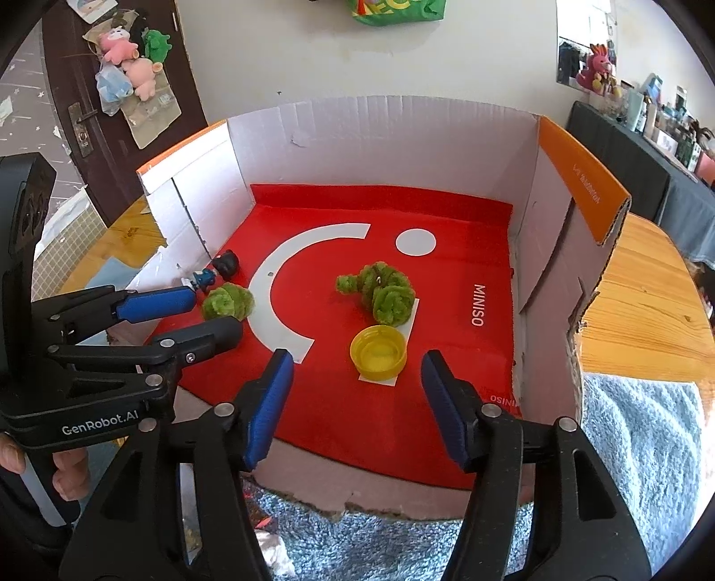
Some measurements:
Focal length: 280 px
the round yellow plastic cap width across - 1.2 inches
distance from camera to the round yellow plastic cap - 5.8 inches
